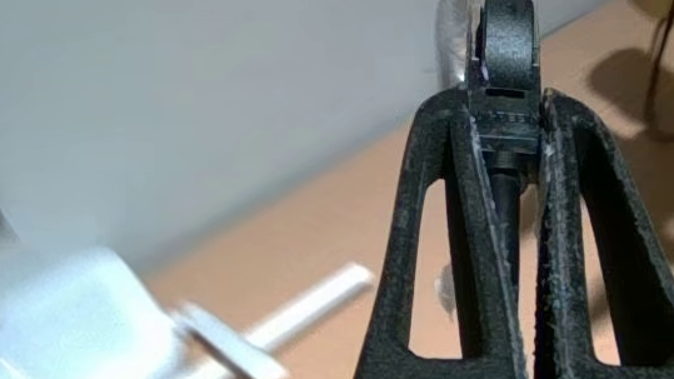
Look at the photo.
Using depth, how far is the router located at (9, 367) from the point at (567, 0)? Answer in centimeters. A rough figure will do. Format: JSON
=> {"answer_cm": 55}
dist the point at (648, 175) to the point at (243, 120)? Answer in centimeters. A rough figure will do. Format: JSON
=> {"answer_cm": 31}
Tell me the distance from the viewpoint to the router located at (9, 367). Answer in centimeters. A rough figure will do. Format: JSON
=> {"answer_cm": 53}
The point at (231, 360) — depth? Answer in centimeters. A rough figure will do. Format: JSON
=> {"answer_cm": 53}
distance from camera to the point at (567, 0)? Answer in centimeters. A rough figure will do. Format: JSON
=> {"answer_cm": 75}
